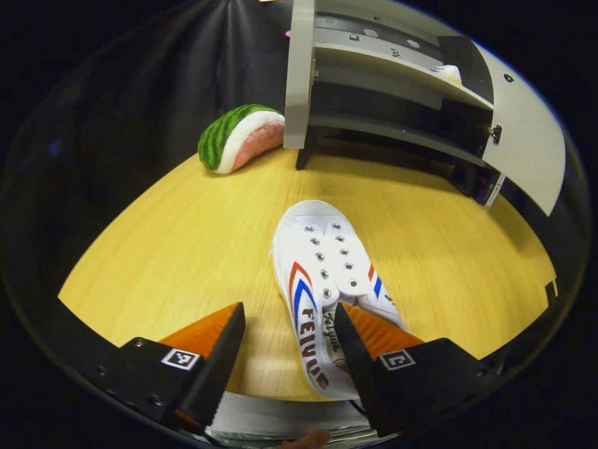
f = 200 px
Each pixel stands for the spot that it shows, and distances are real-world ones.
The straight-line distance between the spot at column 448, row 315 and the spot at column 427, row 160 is 64.7 cm.
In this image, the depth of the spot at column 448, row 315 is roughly 15.1 cm.
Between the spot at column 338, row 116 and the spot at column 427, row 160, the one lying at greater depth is the spot at column 427, row 160.
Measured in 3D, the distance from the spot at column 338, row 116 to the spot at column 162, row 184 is 40.9 cm.
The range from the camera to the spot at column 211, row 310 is 15.5 cm.
